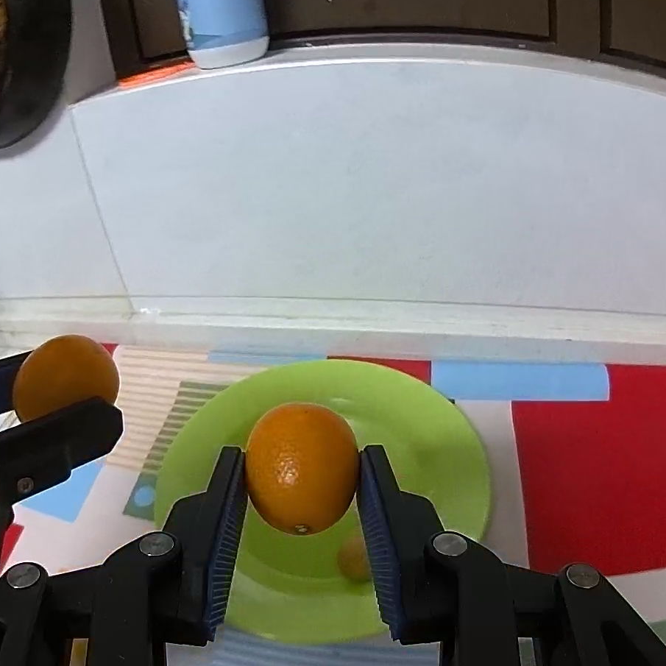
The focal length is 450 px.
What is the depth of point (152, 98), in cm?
27.8
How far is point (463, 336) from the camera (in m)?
0.340
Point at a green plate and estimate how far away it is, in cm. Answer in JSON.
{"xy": [288, 592], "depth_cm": 23.0}
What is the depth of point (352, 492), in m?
0.110
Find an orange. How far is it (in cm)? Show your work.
Position in the image: (301, 450)
Edge pixels: (302, 403), (302, 533)
Size in the image = 533 - 403 = 130 px
True size ≈ 3.3 cm
Depth = focal length * true size / size in the image = 450 * 3.3 / 130 = 11.4 cm
